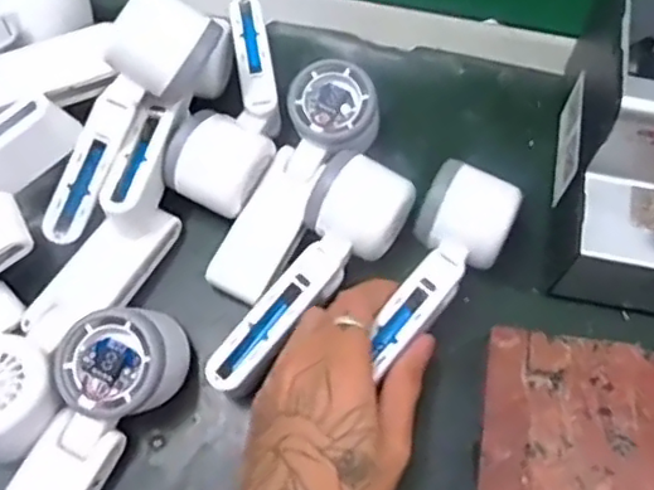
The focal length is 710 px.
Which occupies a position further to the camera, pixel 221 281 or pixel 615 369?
pixel 221 281

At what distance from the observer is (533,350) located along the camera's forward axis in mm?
407

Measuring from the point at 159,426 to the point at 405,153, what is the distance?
0.784ft

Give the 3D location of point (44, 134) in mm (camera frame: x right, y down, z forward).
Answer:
(-166, -67, 433)

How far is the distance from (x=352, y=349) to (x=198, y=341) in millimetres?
137

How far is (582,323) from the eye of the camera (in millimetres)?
452

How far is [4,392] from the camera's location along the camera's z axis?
40.1 cm

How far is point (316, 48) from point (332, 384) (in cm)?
26.8

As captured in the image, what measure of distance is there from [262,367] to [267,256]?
0.075 m

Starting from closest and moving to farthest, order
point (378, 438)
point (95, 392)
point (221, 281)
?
1. point (378, 438)
2. point (95, 392)
3. point (221, 281)

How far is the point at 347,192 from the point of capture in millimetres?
442

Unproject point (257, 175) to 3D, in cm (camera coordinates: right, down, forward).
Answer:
(-4.4, -4.6, 46.1)

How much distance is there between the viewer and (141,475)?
1.422 feet

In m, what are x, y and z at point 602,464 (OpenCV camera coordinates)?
(0.148, 0.117, 0.381)

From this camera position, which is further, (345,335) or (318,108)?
(318,108)

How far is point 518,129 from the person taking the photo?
0.498 m

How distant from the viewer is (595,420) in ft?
1.279

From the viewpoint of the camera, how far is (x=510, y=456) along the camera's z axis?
0.387 m

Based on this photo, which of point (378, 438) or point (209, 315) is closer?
point (378, 438)

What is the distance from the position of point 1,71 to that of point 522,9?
23.08 inches

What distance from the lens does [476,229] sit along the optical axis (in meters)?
0.431

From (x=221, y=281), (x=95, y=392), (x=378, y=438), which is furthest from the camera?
(x=221, y=281)

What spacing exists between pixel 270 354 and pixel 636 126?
0.775 ft
